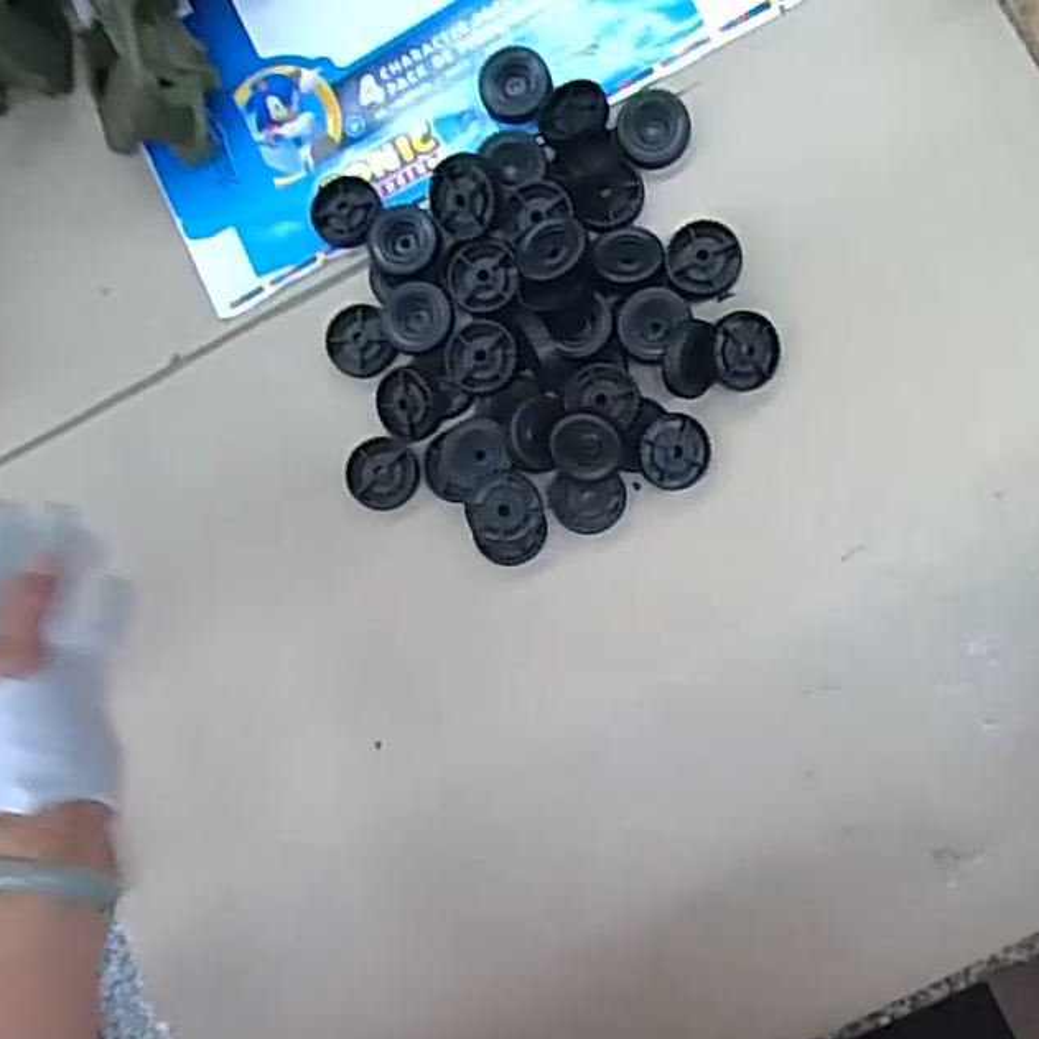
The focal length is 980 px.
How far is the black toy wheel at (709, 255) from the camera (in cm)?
57.8
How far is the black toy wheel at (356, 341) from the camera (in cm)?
61.4
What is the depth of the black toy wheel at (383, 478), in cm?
60.4
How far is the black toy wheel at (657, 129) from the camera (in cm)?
59.2
